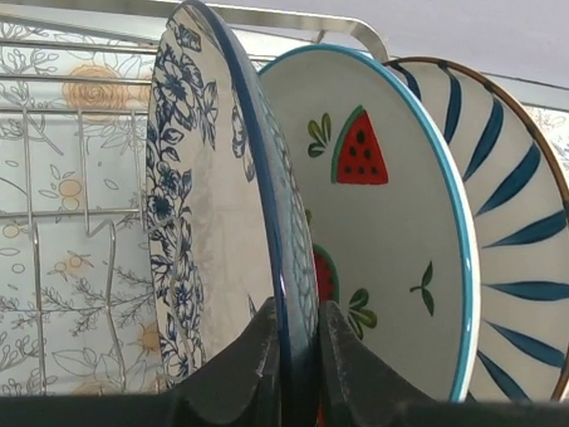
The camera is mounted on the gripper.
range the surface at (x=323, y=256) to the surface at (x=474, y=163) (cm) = 7
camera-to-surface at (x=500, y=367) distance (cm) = 19
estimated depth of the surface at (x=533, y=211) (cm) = 18
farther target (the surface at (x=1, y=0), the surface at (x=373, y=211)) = surface at (x=1, y=0)
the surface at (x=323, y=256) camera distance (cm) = 21
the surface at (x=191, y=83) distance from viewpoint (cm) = 22
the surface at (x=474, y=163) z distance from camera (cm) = 21
